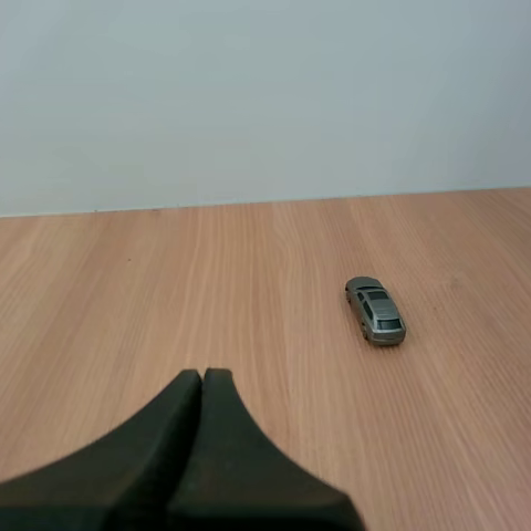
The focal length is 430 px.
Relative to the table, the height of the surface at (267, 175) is 0.031 meters.
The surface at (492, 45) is 0.149 meters above the table.
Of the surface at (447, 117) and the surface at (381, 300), the surface at (381, 300) is lower.
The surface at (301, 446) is 0.000 meters above the table.
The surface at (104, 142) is 0.079 meters above the table.
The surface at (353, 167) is 0.034 meters above the table.
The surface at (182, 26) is 0.181 meters above the table.
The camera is 0.221 meters above the table.
